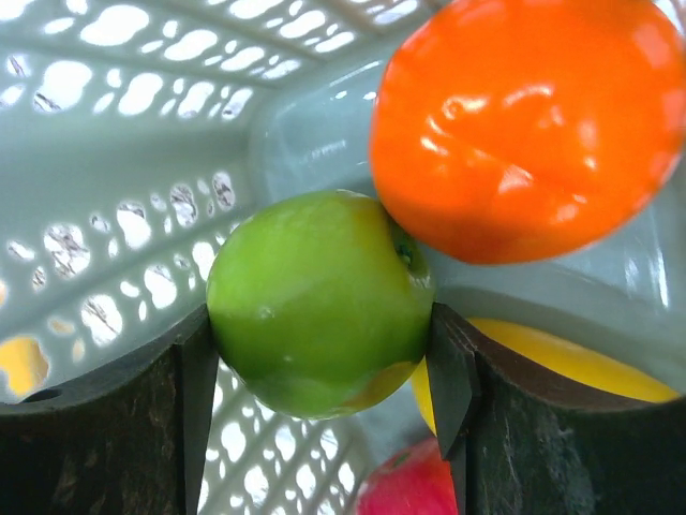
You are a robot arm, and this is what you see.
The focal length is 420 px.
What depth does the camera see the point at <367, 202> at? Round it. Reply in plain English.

13cm or so.

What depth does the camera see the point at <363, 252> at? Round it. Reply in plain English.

12cm or so.

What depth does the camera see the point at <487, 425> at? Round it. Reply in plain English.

9cm or so.

